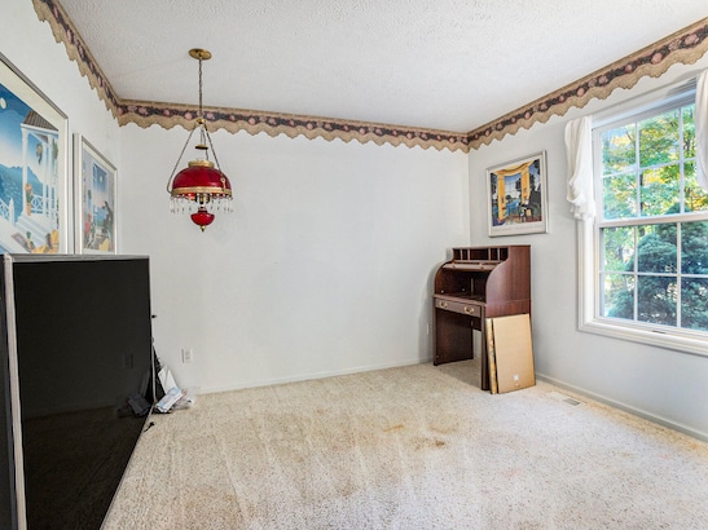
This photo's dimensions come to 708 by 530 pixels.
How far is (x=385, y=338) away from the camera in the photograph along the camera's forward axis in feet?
13.2

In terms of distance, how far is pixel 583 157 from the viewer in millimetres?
2993

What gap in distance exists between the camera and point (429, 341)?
166 inches

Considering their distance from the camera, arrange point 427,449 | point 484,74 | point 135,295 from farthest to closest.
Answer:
point 484,74 > point 427,449 > point 135,295

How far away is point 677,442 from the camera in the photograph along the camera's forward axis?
2.37m

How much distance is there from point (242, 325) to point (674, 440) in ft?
10.8

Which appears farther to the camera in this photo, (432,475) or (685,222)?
(685,222)

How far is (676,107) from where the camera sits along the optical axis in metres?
2.53

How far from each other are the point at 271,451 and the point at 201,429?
0.63 metres

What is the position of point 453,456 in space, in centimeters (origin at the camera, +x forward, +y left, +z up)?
(227, -59, -114)

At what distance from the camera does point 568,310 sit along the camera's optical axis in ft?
10.7

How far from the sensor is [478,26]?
2241mm

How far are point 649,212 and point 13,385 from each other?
11.5 ft

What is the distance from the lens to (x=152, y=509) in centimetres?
187

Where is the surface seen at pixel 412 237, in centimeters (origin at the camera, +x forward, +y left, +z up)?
(411, -63, 30)

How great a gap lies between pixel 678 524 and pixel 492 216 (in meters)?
2.85

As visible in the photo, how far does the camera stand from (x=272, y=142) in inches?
141

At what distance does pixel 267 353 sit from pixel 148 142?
2.13 metres

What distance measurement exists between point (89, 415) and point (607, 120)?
143 inches

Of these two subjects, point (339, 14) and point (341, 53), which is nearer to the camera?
point (339, 14)

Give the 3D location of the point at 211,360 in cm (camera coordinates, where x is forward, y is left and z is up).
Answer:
(342, 128, -85)

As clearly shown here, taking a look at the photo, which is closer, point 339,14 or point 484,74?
point 339,14

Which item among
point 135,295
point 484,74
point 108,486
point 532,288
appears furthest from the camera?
point 532,288
